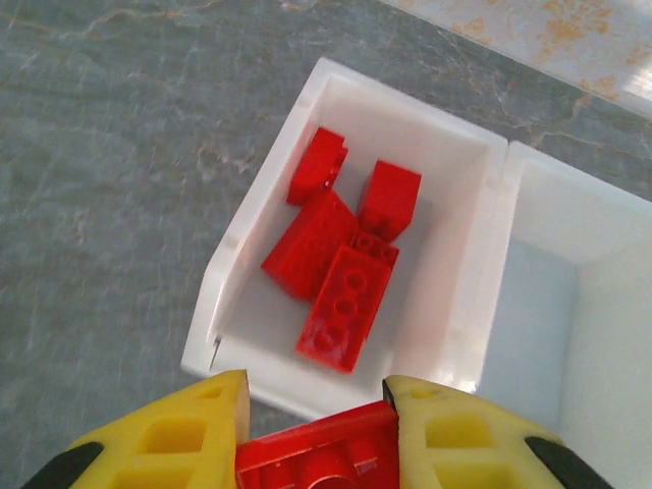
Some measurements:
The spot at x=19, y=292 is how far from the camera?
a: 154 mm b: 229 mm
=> b
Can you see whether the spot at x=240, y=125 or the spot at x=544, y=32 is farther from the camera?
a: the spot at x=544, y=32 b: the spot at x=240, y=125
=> a
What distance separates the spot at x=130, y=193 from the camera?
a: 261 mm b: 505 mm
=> a
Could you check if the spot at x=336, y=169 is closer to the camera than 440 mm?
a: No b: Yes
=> b
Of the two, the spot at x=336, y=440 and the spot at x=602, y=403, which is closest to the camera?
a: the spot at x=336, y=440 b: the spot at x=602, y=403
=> a
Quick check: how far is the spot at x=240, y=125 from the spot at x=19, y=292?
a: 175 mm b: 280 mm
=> a
